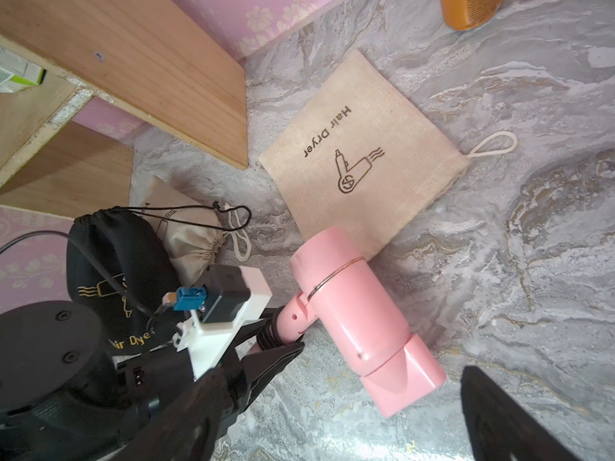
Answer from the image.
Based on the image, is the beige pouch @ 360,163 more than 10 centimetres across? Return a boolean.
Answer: True
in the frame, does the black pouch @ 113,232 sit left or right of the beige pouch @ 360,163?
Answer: left
